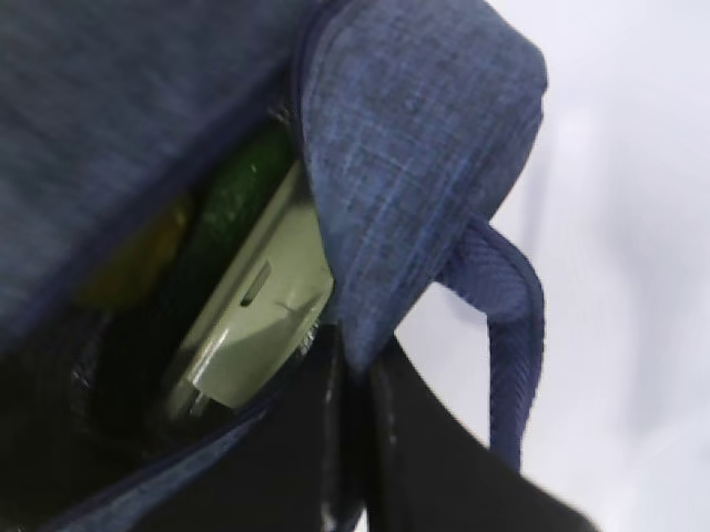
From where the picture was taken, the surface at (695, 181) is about 32.4 cm away.
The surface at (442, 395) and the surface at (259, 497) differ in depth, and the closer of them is the surface at (259, 497).
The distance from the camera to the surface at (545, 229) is 32.9 cm.
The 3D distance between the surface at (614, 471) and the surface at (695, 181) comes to 17.3 cm.
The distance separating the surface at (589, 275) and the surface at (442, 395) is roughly 11.1 cm.
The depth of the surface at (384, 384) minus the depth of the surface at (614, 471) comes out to -20.4 cm.
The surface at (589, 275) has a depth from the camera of 32.0 cm.
